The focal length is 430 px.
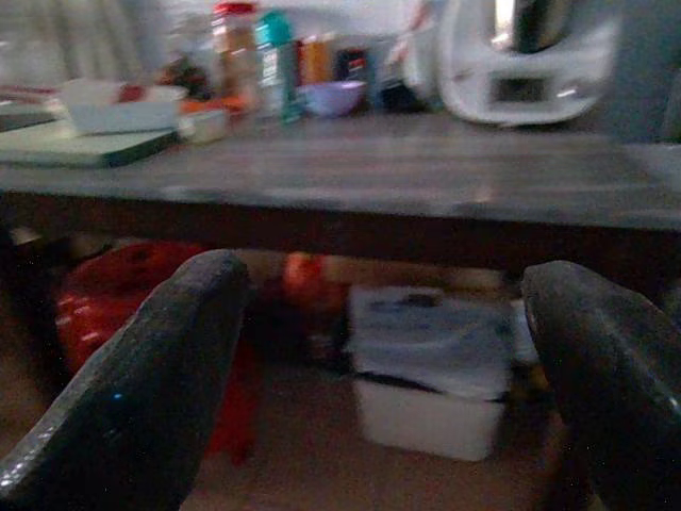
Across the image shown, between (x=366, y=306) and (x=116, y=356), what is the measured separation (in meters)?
1.033

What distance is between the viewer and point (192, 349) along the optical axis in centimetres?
7.0

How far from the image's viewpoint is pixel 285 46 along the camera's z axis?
83.4 centimetres

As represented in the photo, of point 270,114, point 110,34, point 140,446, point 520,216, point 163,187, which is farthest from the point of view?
point 110,34

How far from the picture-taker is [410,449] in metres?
1.005

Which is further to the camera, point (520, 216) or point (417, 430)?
point (417, 430)

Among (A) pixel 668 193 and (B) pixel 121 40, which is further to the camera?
(B) pixel 121 40

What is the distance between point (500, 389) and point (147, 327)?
89.4 cm

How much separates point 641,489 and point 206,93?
1.152m

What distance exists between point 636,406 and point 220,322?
0.227 ft

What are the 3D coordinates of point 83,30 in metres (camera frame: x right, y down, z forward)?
(-0.696, -0.594, 1.151)

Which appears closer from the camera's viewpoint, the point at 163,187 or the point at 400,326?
the point at 163,187

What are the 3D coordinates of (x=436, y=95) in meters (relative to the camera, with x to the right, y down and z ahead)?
(0.221, -0.361, 0.996)

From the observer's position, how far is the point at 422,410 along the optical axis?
0.916m

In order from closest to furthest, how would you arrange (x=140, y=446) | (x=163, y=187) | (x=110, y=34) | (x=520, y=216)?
1. (x=140, y=446)
2. (x=520, y=216)
3. (x=163, y=187)
4. (x=110, y=34)

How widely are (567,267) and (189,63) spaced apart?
113.0 cm

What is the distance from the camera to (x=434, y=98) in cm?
99.0

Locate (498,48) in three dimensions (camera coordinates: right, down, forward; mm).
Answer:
(287, -370, 783)

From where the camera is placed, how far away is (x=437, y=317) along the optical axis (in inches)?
39.39

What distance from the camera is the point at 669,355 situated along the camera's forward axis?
0.062 metres

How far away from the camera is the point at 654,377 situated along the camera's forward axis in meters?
0.060

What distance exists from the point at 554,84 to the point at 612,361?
804 mm

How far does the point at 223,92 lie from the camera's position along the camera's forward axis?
108.6 centimetres
